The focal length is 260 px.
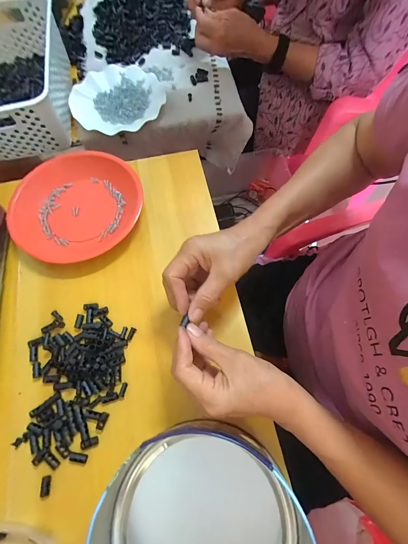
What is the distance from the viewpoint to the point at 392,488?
23.0 cm

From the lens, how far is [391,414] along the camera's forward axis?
210mm

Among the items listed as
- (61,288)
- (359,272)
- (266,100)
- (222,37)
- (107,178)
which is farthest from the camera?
(266,100)

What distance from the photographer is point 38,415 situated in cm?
30.7

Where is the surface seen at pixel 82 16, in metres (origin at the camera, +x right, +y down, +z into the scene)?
(-0.293, -0.613, 0.629)

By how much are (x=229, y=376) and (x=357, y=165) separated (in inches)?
11.59

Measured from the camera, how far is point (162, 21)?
0.632m

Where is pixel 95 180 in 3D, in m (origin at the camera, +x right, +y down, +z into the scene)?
(-0.179, -0.151, 0.434)

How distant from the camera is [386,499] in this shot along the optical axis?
9.00 inches

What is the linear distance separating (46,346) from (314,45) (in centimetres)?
72.4

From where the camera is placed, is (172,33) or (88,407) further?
(172,33)

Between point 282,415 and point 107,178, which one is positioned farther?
point 107,178

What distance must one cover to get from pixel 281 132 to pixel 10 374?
70.5 cm

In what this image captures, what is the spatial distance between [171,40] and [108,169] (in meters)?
0.431

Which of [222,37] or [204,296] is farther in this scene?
[222,37]

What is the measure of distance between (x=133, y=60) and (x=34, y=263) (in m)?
0.526

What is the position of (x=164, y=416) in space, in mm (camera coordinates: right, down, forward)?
(-47, 175, 317)

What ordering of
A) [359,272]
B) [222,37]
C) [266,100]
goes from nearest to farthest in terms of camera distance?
[359,272] < [222,37] < [266,100]

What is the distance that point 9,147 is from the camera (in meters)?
0.476

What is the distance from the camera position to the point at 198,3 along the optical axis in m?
0.521

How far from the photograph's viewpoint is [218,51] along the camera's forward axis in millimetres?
541

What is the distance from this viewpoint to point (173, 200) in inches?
16.68

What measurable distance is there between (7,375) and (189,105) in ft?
1.858
